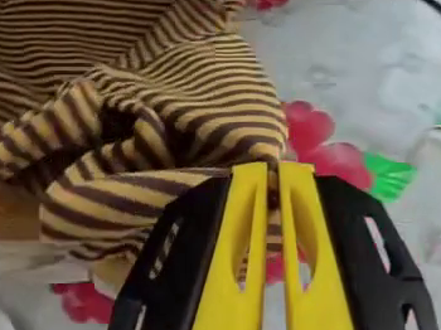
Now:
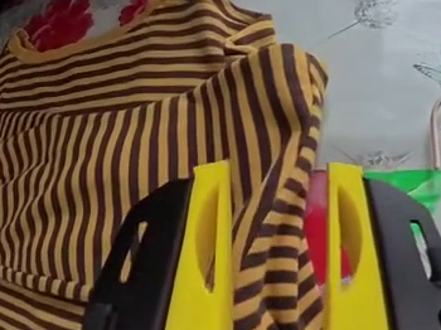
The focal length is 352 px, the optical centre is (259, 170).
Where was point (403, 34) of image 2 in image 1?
[420, 82]
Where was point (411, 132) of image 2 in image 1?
[401, 141]
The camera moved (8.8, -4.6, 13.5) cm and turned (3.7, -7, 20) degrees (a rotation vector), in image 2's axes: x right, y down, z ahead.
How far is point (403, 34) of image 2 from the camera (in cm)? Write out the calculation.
Same point in image 1: (420, 82)
Lens distortion: too large to triangulate
Depth by eye: about 24.4 cm
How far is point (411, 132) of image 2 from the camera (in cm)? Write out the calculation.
Same point in image 1: (401, 141)
Lens distortion: too large to triangulate
Depth by eye: about 22.2 cm
